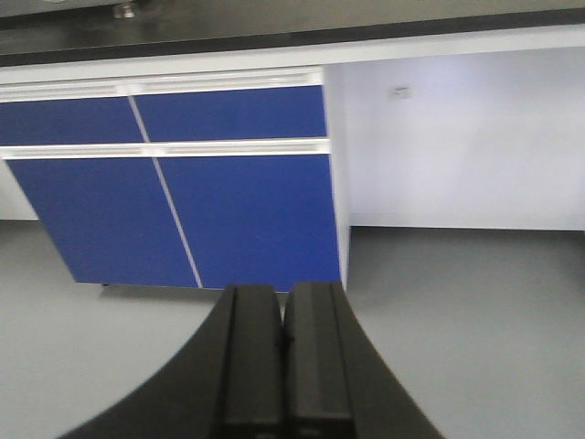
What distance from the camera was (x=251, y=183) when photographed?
0.97m

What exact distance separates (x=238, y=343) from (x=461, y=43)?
2.404ft

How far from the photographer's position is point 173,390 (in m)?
0.07

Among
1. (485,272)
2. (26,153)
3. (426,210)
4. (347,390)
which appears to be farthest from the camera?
(426,210)

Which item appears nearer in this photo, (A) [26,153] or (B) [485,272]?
(A) [26,153]

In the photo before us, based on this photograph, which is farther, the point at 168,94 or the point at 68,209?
the point at 68,209

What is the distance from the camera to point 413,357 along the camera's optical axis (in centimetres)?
106.2

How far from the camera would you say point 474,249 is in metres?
1.30

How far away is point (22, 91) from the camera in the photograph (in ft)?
3.09

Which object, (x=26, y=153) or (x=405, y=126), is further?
(x=405, y=126)

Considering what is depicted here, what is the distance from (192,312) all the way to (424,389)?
656 millimetres

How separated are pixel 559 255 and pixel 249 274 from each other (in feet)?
2.76

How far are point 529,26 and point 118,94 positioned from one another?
0.72m

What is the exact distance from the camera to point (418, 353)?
1069 millimetres

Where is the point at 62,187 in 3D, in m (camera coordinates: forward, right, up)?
(1.092, -0.525, 0.032)

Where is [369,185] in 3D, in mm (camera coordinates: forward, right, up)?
(1324, 258, 44)

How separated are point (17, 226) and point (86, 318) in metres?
0.71

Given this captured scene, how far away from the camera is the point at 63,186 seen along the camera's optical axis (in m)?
1.09

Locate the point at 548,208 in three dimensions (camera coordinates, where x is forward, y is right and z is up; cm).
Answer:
(125.6, 73.6, -2.2)

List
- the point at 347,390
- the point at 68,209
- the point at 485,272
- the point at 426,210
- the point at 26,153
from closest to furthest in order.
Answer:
the point at 347,390, the point at 26,153, the point at 68,209, the point at 485,272, the point at 426,210

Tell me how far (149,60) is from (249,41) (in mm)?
196

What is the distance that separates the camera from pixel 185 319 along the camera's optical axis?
129.5 cm

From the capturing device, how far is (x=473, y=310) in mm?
1142
